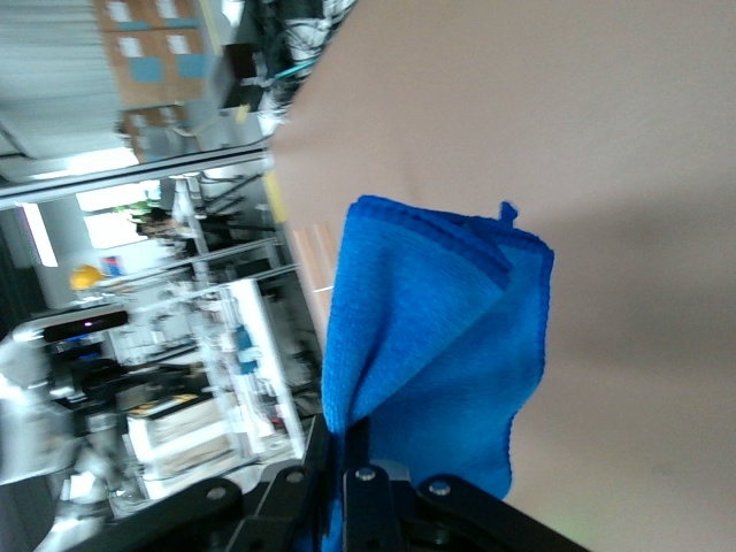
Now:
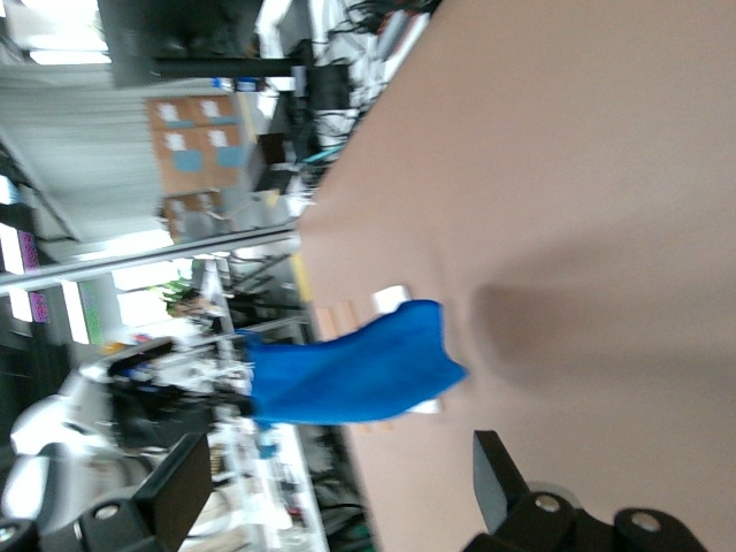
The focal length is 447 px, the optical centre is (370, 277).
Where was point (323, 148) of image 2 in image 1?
[296, 63]
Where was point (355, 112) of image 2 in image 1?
[329, 22]
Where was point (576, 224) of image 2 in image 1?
[544, 150]
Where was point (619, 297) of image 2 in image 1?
[577, 221]
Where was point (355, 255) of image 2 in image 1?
[330, 177]
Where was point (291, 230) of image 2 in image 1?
[264, 149]
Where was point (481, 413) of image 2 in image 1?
hidden
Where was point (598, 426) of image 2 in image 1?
[551, 337]
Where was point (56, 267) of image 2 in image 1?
[13, 188]
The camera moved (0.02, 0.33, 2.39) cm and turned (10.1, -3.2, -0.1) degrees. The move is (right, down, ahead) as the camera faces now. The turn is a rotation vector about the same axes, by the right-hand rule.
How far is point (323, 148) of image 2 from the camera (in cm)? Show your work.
Match in image 1: (296, 63)
Lens distortion: small
Without the rotation = (296, 63) rotated by (-10.1, 3.2, 0.1) degrees = (326, 154)
Parallax in y = 154 - 148 = 6 px, too small to triangulate
Depth: about 104.8 cm
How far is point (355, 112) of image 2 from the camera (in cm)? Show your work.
Match in image 1: (329, 22)
Lens distortion: small
Without the rotation = (329, 22) rotated by (-10.1, 3.2, 0.1) degrees = (357, 118)
Parallax in y = 118 - 112 = 6 px, too small to triangulate
Depth: about 86.5 cm
